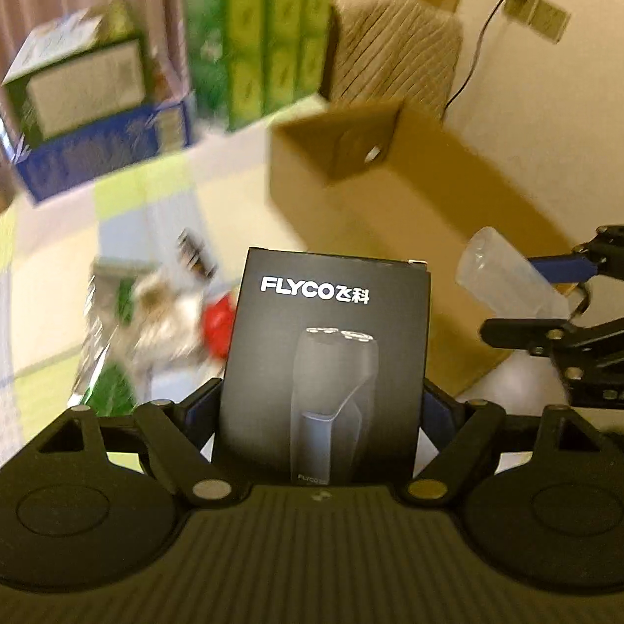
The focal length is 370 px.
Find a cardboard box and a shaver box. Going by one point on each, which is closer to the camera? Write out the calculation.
Cardboard box: at (372, 179), depth ≈ 53.0 cm
Shaver box: at (318, 393), depth ≈ 12.0 cm
Comparison: 12.0 < 53.0
Closer: shaver box
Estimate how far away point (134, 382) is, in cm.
31.4
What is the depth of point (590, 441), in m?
0.067
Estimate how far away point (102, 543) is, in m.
0.040
